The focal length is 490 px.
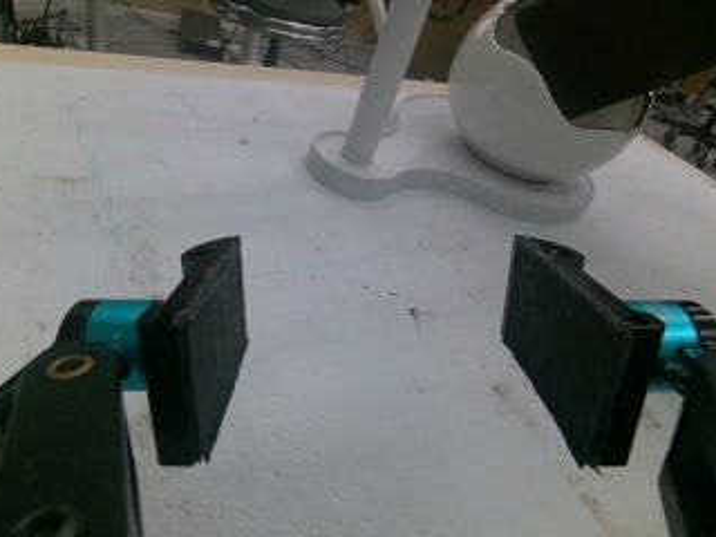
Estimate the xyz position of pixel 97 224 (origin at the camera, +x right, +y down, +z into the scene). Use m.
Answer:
(-0.116, -0.019, 0.210)

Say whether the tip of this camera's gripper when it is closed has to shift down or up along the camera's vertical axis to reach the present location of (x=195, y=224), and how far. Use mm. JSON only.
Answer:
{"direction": "up", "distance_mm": 28}

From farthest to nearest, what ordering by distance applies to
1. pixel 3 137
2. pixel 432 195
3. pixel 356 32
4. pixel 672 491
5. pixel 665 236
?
pixel 356 32, pixel 665 236, pixel 432 195, pixel 3 137, pixel 672 491

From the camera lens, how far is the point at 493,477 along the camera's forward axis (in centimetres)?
18.0

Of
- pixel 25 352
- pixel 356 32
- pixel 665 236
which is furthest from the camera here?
pixel 356 32

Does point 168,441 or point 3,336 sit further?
point 3,336

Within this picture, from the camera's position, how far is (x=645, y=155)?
56.0cm

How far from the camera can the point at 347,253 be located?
25.1cm

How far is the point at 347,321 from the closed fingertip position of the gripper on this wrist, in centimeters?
10.4

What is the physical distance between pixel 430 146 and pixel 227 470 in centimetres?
26.8

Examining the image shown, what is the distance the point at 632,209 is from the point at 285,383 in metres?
0.367

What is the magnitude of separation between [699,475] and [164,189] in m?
0.237

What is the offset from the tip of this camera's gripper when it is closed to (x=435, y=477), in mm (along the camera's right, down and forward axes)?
(23, 66, 59)

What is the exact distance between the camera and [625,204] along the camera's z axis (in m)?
0.424

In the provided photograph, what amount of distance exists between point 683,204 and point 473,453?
409 millimetres

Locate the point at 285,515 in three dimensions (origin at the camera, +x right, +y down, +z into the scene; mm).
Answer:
(-22, 75, 146)

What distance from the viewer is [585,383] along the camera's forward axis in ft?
0.270

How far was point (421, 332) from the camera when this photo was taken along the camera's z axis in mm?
225

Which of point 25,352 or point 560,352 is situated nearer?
point 560,352

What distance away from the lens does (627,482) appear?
199mm

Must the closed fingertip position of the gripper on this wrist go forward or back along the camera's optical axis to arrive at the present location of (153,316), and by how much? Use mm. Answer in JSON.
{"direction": "back", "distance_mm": 44}

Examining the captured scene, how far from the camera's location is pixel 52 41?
5.238ft

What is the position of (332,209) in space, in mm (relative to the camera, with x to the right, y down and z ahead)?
(-15, -34, 276)

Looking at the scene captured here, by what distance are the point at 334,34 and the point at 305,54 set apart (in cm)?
140.9

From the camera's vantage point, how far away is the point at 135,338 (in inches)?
2.88

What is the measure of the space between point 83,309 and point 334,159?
0.751ft
